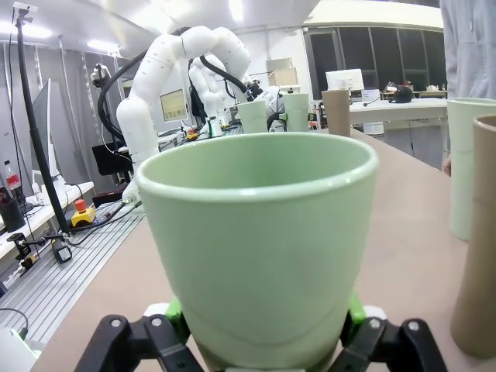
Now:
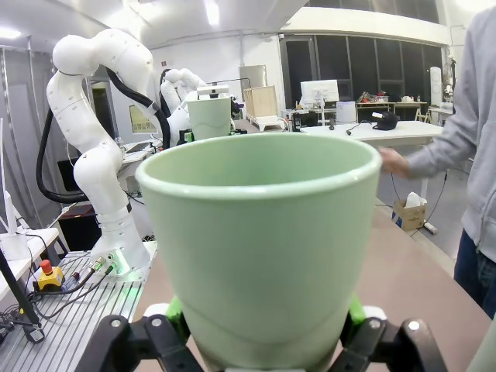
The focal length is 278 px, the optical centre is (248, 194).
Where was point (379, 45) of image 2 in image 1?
[401, 35]
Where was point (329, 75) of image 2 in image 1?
[354, 66]
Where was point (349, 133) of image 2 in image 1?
[365, 105]
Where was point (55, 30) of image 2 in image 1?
[85, 29]
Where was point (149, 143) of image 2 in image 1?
[180, 128]
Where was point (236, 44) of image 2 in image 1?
[262, 39]
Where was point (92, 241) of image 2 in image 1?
hidden
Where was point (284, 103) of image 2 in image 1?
[312, 94]
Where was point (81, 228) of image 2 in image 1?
hidden
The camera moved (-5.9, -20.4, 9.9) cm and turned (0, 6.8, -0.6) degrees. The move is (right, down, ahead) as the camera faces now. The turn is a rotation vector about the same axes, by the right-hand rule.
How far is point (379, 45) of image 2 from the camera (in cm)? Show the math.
Same point in image 1: (401, 35)
Lens distortion: too large to triangulate
Depth ≈ 515.4 cm
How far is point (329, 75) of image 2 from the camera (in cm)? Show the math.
Same point in image 1: (354, 66)
Lens distortion: too large to triangulate
Depth ≈ 542.3 cm
